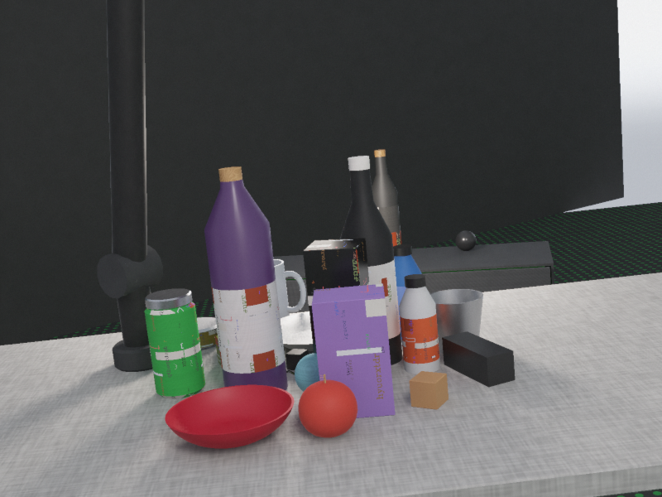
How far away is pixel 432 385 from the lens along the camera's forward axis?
1.08 metres

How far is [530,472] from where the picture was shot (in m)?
0.90

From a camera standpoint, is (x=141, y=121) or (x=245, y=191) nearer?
(x=245, y=191)

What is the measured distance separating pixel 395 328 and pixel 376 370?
0.20 metres

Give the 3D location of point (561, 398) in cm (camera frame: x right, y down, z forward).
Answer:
(28.5, 18.6, 107.9)

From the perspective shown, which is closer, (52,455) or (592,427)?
(592,427)

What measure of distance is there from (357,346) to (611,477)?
32.8 cm

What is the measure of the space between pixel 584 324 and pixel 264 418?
0.56 metres

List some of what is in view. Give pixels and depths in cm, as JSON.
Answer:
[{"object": "jar", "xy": [174, 343], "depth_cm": 119.3}, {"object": "bottle", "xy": [419, 326], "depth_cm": 120.1}, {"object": "cube", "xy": [429, 390], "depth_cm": 108.2}, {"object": "bowl", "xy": [230, 415], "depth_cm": 111.3}]

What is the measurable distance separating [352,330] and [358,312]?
0.02 meters

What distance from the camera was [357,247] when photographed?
1.16 metres

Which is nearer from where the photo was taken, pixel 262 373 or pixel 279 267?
pixel 262 373

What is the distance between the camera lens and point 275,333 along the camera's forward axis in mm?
1178

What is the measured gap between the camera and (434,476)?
0.91 m

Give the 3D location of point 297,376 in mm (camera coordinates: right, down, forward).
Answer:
(-44, 170, 1156)

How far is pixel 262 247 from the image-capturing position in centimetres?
115.1

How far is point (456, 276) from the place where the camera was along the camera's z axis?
221.6 centimetres

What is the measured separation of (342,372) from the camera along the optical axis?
3.510ft
